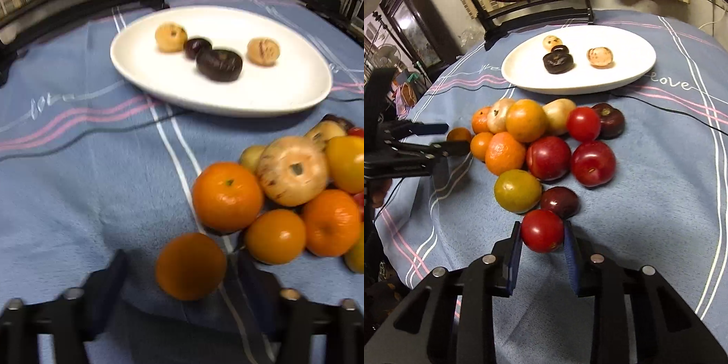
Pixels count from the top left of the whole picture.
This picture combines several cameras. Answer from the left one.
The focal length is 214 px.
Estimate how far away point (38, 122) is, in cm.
18.2
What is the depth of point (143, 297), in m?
0.120
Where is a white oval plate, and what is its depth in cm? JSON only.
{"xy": [285, 92], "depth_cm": 18.5}
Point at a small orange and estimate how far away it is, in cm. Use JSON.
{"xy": [190, 270], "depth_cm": 10.2}
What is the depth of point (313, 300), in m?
0.114
